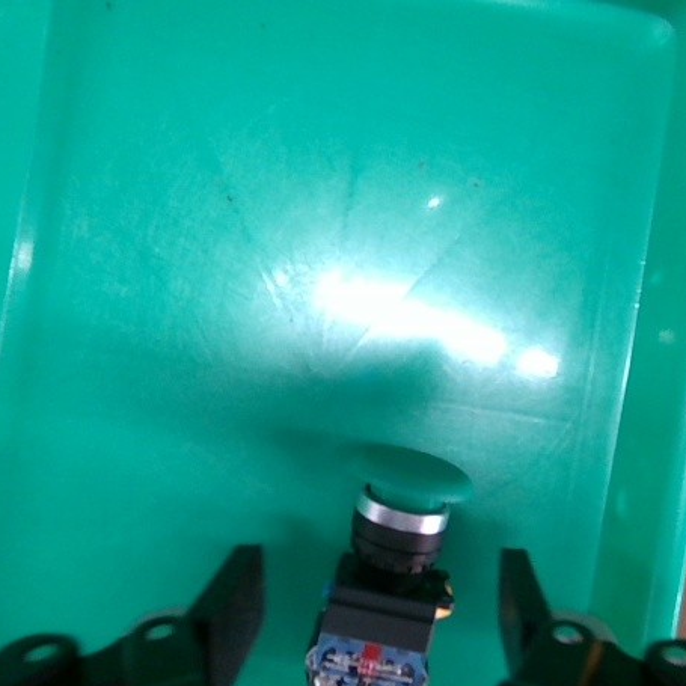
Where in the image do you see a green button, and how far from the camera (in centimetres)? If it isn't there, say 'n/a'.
(389, 566), 17.7 centimetres
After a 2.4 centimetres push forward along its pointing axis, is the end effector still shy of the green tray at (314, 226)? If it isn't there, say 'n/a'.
Yes.
